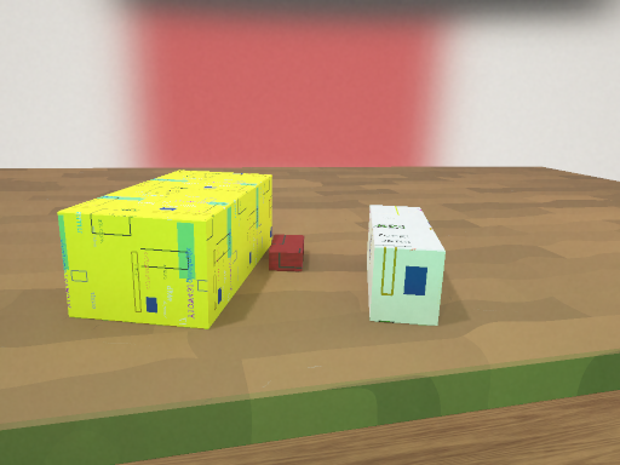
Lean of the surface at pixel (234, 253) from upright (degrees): 0
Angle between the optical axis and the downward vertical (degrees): 75
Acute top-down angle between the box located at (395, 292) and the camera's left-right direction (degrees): 84
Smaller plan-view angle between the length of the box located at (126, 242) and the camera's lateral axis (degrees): 83
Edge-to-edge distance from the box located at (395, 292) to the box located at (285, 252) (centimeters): 5.5
